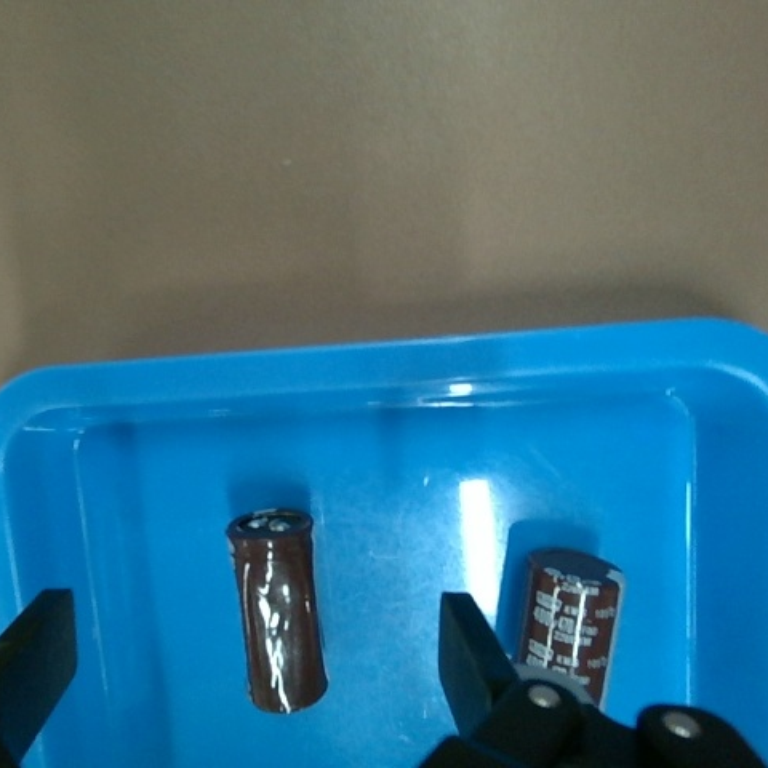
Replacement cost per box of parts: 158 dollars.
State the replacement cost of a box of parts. A box of parts costs 158 dollars to replace.
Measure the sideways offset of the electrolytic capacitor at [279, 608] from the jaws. That's 5 millimetres right.
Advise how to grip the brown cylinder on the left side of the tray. Gently, around its sides, avoiding the terminals.
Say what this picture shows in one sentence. Two brown cylindrical capacitors sit in a blue plastic tray, with black gripper fingers reaching in from the bottom of the view.
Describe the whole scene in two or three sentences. A shiny blue tray with rounded corners rests on a plain brownish-grey surface. Inside it are two dark brown cylinders that look like electrolytic capacitors, one on the left and one on the right with pale printed text facing the camera. Black gripper parts are visible along the bottom edge, partly covering the cylinder on the right.
